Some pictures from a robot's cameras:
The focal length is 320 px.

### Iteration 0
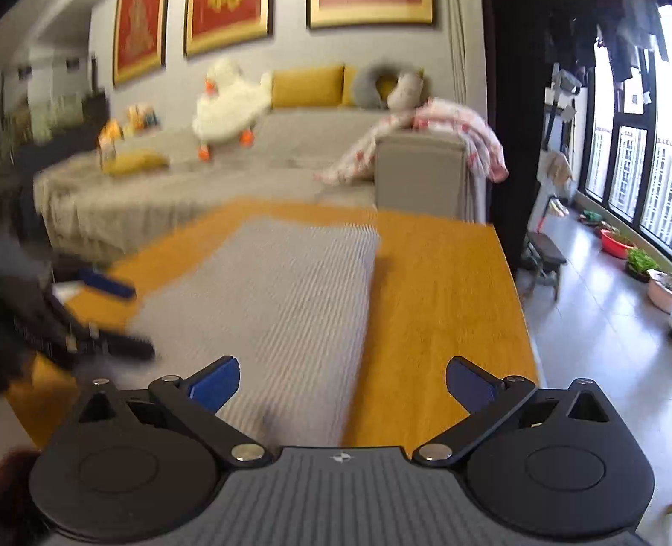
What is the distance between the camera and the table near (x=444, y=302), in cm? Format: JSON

{"result_cm": 30.9}

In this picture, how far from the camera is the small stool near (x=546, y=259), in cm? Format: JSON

{"result_cm": 116.5}


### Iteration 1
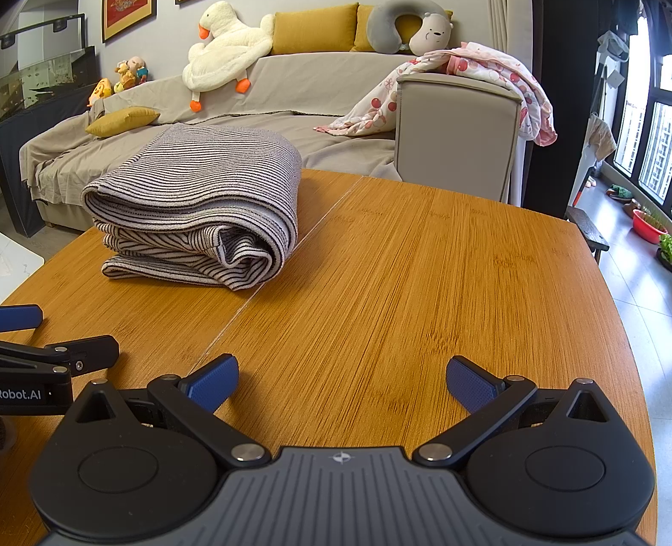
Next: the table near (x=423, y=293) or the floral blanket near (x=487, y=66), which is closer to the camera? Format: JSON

{"result": "table"}

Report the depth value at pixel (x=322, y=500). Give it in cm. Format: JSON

{"result_cm": 4.2}

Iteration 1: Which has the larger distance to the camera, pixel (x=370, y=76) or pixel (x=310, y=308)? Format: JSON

{"result": "pixel (x=370, y=76)"}

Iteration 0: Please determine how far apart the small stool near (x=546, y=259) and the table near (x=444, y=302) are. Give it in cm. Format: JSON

{"result_cm": 118.0}

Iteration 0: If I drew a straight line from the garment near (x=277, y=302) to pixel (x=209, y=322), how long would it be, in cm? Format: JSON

{"result_cm": 5.7}

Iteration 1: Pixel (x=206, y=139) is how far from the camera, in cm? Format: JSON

{"result_cm": 25.0}

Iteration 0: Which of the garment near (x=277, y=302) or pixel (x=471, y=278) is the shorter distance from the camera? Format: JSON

{"result": "garment near (x=277, y=302)"}

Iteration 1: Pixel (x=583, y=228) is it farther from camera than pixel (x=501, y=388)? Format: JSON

{"result": true}

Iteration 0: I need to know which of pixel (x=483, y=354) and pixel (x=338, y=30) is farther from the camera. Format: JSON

{"result": "pixel (x=338, y=30)"}

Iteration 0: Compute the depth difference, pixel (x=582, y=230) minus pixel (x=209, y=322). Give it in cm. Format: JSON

{"result_cm": 194.0}

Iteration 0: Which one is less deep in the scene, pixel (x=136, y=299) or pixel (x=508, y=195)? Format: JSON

{"result": "pixel (x=136, y=299)"}

